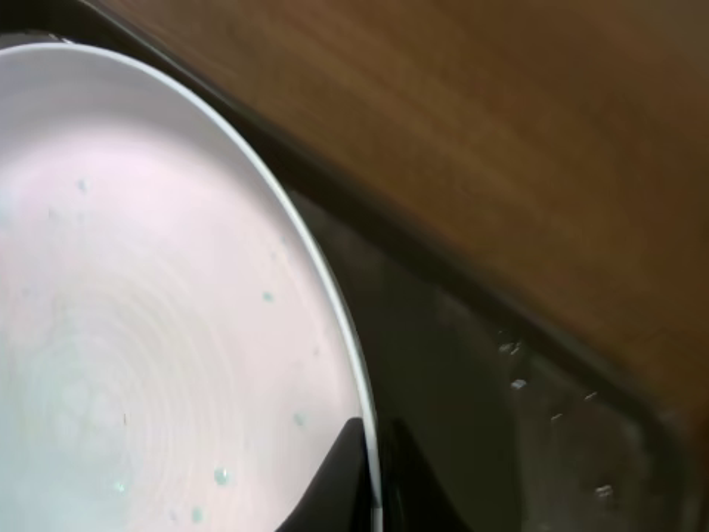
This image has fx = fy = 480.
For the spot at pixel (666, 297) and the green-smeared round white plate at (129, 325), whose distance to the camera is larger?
spot at pixel (666, 297)
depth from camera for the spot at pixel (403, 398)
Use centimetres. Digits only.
22
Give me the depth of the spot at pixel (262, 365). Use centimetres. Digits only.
11
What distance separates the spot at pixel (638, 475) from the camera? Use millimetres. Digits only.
244
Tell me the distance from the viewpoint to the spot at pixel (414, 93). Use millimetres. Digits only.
260
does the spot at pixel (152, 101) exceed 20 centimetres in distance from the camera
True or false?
False
